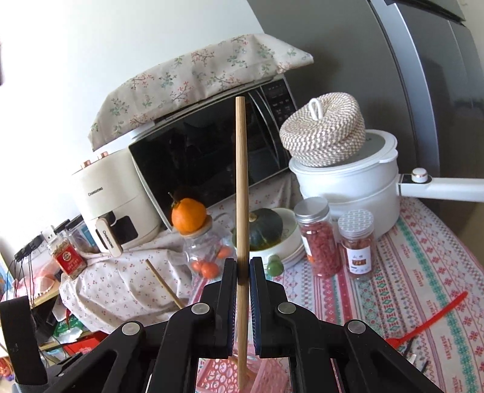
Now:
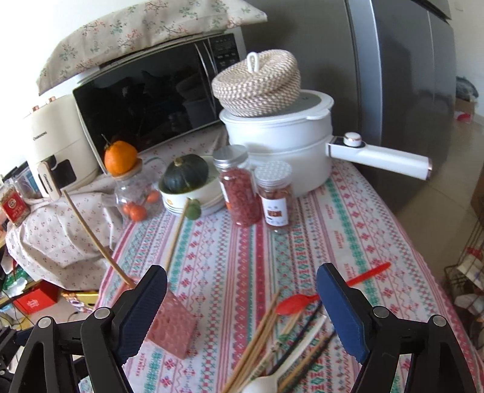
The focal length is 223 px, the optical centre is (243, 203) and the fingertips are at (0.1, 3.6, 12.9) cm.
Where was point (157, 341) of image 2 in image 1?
out of view
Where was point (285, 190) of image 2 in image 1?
[368, 238]
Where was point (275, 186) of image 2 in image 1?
[360, 236]
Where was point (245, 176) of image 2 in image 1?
[327, 228]
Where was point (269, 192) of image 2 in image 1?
[353, 242]
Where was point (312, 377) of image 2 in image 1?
out of view
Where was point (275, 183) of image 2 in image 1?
[360, 233]
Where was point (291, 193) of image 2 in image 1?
[372, 239]
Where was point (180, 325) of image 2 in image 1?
[275, 382]
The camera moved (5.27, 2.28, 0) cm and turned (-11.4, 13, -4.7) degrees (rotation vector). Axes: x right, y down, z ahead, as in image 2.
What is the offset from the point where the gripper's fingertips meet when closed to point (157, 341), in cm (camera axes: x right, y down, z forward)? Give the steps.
Match in image 1: out of view, so can't triangulate
Depth by eye: about 19.8 cm
Right of the camera: about -9.5 cm
Down from the camera: about 15.2 cm
From the fingertips = (right, down, depth) - fingertips = (-9.5, 15.2, 19.8) - (0.1, 3.6, 12.9) = (-9.6, 11.6, 6.9) cm
Between the fingers? no
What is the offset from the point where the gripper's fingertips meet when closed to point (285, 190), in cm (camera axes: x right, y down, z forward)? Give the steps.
Match in image 1: (368, 238)
Lens distortion: too large to triangulate
Depth by eye: about 34.4 cm
Right of the camera = (x - centre x) * depth / focal length = (285 - 243) * 34.4 / 223 = 6.5 cm
Down from the camera = (y - centre y) * depth / focal length = (190 - 203) * 34.4 / 223 = -2.0 cm
From the fingertips = (right, down, depth) - fingertips = (6.5, -2.0, 34.4) - (0.1, 3.6, 12.9) = (6.4, -5.6, 21.5) cm
Between the fingers? no
